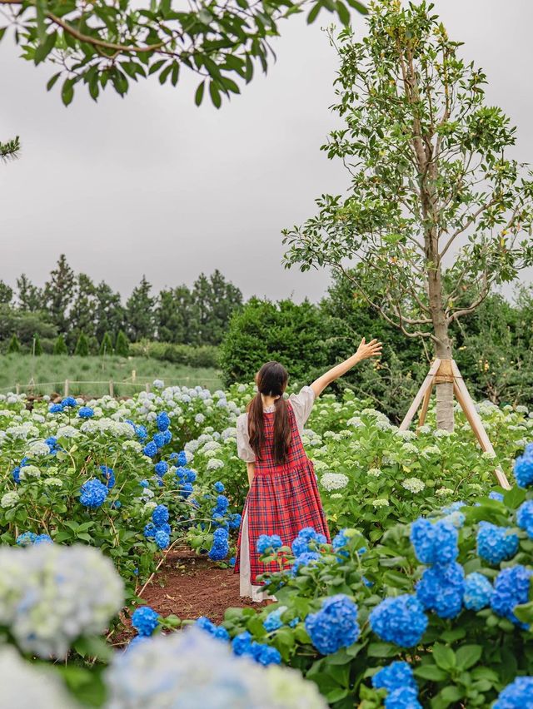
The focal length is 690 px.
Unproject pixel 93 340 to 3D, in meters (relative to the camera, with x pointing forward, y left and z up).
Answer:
(32.22, 8.04, 0.64)

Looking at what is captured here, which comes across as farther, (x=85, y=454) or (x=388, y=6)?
(x=388, y=6)

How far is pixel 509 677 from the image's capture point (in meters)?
1.34

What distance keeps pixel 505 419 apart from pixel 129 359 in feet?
54.6

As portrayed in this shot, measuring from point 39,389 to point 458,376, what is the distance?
1030 cm

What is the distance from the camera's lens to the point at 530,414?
7.40 metres

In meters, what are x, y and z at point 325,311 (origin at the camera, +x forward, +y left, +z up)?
(10.48, -0.89, 0.65)

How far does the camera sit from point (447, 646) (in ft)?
4.58

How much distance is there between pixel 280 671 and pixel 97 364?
18571 millimetres

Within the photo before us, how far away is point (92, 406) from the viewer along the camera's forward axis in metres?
6.00

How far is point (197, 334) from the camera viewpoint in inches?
1415

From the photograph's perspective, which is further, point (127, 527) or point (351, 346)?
point (351, 346)

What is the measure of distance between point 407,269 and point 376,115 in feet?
4.16

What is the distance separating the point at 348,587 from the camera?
1616 mm

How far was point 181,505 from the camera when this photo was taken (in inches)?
167

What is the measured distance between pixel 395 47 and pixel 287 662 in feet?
17.3

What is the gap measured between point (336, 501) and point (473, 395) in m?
6.47

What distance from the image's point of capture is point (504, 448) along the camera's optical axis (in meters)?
6.04

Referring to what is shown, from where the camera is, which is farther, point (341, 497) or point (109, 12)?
point (341, 497)

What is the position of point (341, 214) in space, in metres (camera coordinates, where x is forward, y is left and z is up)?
(5.48, -0.60, 1.11)

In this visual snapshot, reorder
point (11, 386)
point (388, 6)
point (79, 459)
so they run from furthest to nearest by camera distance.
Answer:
point (11, 386), point (388, 6), point (79, 459)

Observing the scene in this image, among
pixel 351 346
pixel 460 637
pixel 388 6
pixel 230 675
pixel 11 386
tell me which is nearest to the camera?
pixel 230 675

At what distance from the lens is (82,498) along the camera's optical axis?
9.27 feet
